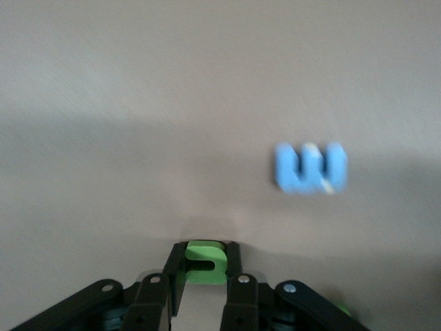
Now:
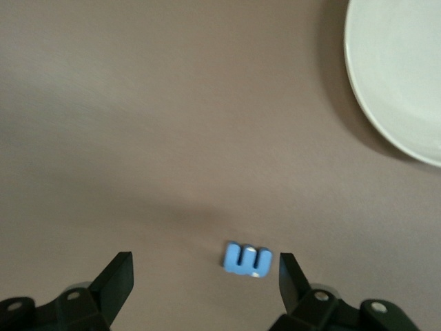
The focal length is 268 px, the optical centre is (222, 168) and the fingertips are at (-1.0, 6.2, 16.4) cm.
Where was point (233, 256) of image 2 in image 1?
[290, 164]
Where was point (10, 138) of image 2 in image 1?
out of view
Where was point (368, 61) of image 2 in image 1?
out of view
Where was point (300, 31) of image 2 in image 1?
out of view
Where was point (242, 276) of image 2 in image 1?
[310, 197]
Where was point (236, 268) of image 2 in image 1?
[298, 181]
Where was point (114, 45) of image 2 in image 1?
out of view
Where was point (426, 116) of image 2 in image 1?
out of view
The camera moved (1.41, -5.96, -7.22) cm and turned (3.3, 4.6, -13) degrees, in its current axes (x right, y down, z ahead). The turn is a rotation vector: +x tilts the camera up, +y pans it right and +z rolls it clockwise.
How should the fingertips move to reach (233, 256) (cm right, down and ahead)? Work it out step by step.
Match in image 1: (290, 164)
Lens distortion: small
With the camera's turn undone = (290, 164) rotated by (-3.3, -4.6, 13) degrees = (265, 192)
Shift in y = 192 - 256 = -64 px
Pixels from centre = 192 - 168 = 24 px
Depth = (focal length × move down - pixels from centre × move ahead) / shift = (268 × (-5.96) - 24 × (-7.22)) / (-64) = (-1597.28 - (-173.28)) / (-64) = -1424 / (-64) = 22.2 cm
Right of the camera = (x - centre x) × depth / focal length = (233 - 222) × 22.2 / 268 = 0.9 cm
Down from the camera = (y - centre y) × depth / focal length = (256 - 168) × 22.2 / 268 = 7.3 cm
Offset = (right, down, depth) - fingertips = (0.9, 7.3, 22.2) - (-1.0, 6.2, 16.4) = (1.9, 1.1, 5.8) cm
Between the fingers? no
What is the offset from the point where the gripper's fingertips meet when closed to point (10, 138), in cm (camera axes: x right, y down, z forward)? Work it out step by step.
Match in image 1: out of view, so can't triangulate
Depth ≈ 21.0 cm
Right of the camera ≈ -16.8 cm
Down from the camera ≈ -2.4 cm
Offset = (right, down, depth) - fingertips = (-16.8, -2.4, 21.0) - (-1.0, 6.2, 16.4) = (-15.8, -8.6, 4.6) cm
Between the fingers? no
